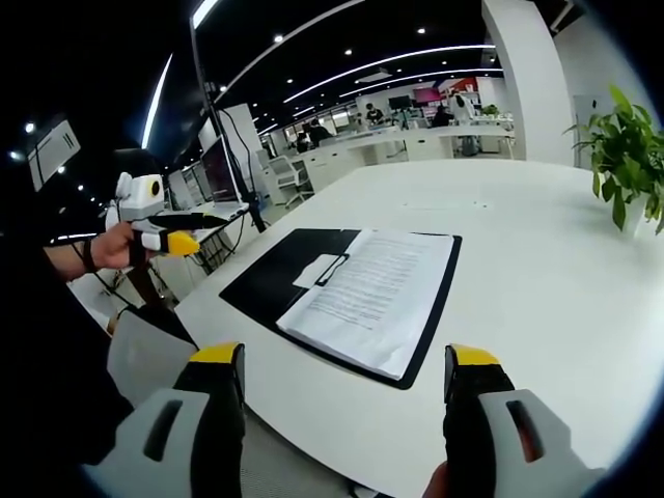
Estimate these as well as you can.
The surface at (x=499, y=397) appears at a camera distance of 62 millimeters.
The surface at (x=339, y=419) appears at a camera distance of 190 millimeters.
The surface at (x=281, y=254) appears at a camera distance of 562 millimeters.
The surface at (x=210, y=217) appears at a camera distance of 321 millimeters.
The surface at (x=421, y=411) appears at a camera distance of 172 millimeters.
The surface at (x=421, y=331) appears at a camera distance of 251 millimeters.
